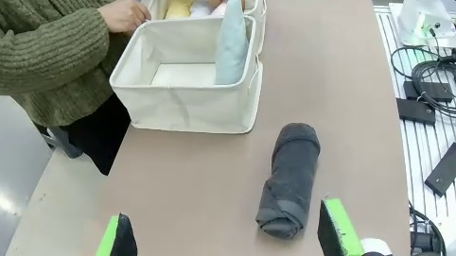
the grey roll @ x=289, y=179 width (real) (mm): 75
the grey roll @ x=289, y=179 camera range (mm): 532
